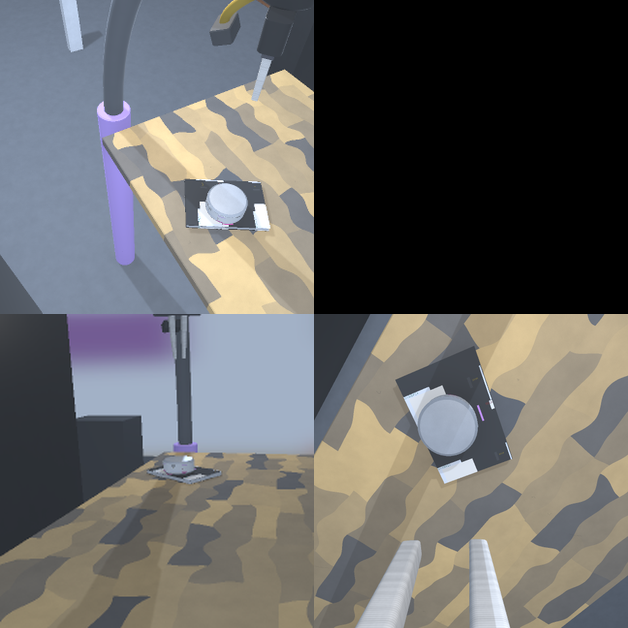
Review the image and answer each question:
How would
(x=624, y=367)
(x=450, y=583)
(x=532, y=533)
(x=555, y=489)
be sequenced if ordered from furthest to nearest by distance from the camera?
(x=450, y=583) → (x=532, y=533) → (x=555, y=489) → (x=624, y=367)

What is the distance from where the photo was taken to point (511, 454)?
408 millimetres

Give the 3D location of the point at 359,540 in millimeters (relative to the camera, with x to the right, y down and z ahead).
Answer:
(-212, 131, 464)

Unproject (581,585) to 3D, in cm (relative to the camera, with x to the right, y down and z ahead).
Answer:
(23.7, 24.5, 52.4)

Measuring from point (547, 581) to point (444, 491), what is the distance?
11.79 inches

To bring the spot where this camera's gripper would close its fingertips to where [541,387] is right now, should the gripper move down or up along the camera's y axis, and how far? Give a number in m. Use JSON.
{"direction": "up", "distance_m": 0.155}

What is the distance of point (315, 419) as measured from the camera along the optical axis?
1.27m

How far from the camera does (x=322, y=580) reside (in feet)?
1.64

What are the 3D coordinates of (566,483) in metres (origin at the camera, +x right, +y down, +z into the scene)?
(0.167, 0.022, 0.431)

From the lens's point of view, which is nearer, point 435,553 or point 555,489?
point 555,489

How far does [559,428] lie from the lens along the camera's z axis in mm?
393

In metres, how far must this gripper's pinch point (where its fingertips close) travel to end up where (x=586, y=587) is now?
0.55

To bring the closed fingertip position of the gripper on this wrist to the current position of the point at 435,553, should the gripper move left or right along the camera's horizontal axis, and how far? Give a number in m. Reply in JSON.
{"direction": "left", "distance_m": 0.060}

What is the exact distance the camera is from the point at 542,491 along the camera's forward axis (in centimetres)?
43.6

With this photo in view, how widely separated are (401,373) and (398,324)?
62 millimetres

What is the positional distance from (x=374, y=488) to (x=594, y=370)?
0.40 meters

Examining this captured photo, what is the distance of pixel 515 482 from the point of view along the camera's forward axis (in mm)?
427

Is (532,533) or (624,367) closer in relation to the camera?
(624,367)

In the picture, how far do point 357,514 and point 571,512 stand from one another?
39.3cm

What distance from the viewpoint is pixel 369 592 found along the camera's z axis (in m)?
0.52

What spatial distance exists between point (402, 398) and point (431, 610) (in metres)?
0.45

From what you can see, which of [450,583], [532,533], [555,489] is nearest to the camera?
[555,489]

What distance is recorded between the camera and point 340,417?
0.38m

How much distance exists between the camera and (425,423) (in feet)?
1.11

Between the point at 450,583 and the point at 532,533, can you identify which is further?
the point at 450,583

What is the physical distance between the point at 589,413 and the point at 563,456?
78 mm

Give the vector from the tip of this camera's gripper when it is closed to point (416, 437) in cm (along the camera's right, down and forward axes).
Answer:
(-7.8, -8.4, 29.8)
